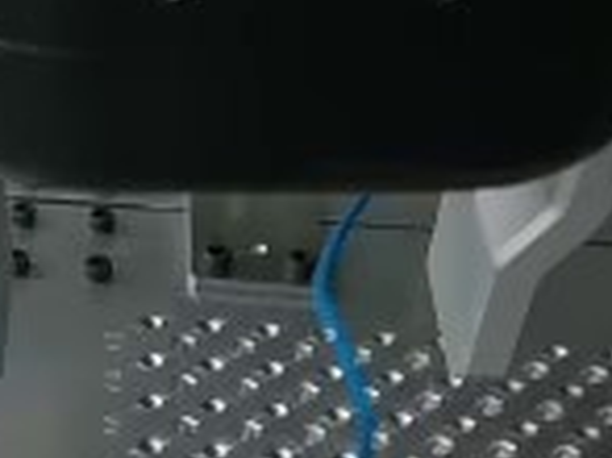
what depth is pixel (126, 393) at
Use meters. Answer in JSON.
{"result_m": 0.40}
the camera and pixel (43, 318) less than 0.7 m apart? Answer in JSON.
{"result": true}
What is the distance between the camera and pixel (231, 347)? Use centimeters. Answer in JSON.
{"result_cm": 43}
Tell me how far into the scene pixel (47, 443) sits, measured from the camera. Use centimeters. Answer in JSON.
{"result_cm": 38}
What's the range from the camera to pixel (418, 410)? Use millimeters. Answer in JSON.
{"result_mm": 416}
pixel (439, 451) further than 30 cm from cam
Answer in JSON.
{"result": true}
